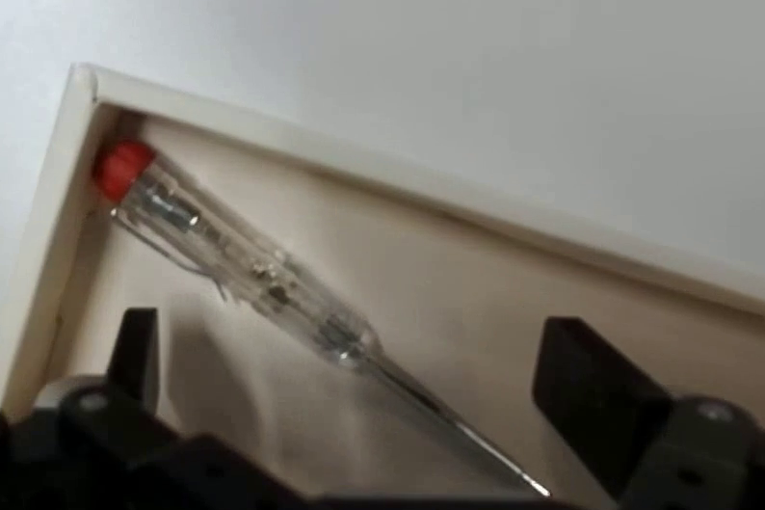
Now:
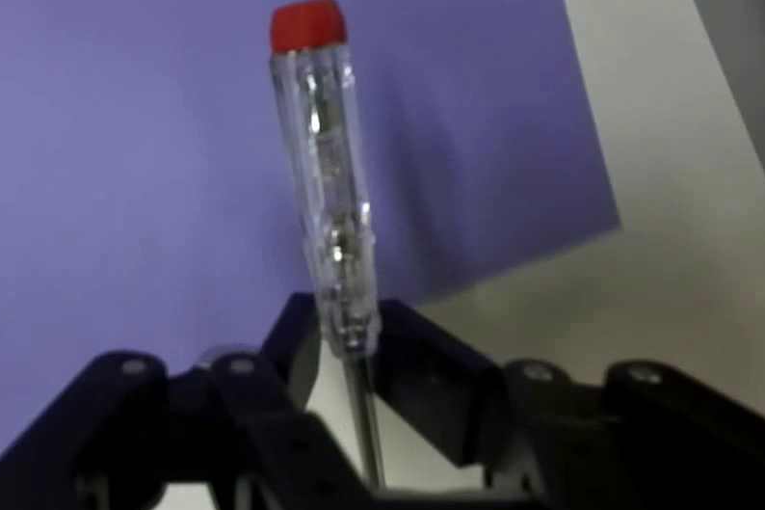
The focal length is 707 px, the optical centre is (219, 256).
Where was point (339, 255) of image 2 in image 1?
moved
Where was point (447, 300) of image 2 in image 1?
out of view
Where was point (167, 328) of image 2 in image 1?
out of view
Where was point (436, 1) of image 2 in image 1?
out of view
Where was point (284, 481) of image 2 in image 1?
on the gripper
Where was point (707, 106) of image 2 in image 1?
out of view
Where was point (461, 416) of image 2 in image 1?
on the gripper
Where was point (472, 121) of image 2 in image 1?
out of view
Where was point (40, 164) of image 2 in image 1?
out of view
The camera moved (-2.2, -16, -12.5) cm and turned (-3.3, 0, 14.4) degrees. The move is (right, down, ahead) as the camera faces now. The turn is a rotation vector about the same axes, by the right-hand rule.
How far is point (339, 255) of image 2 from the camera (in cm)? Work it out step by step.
Same point in image 1: it moved, so can't triangulate
Depth by eye ≈ 15.6 cm
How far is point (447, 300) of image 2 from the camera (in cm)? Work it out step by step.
Same point in image 1: out of view, so can't triangulate
Depth by eye ≈ 27.5 cm
